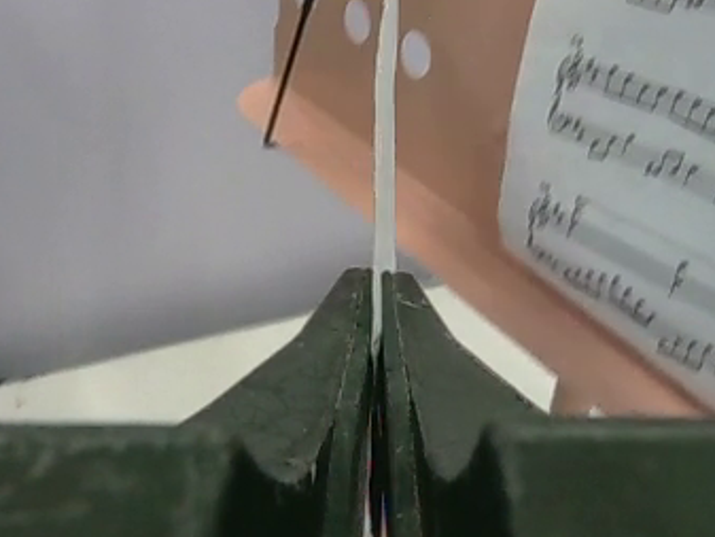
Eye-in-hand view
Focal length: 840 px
How much distance separates the camera from the surface at column 64, row 1? In inches, please. Return JSON. -> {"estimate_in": 27.7}
what is distance of the surface at column 249, row 423 to the camera
In inches, please. Return JSON. -> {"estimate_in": 3.3}
Which of the surface at column 213, row 3 and the surface at column 637, row 283 is at the greater distance from the camera? Return JSON. -> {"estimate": "surface at column 213, row 3"}
How far from the camera would you say the surface at column 5, row 308 is? In inches, please. Return JSON. -> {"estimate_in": 34.1}
Could you figure out which of the surface at column 149, row 289 and the surface at column 682, row 164 is farther away? Return JSON. -> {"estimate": "surface at column 149, row 289"}
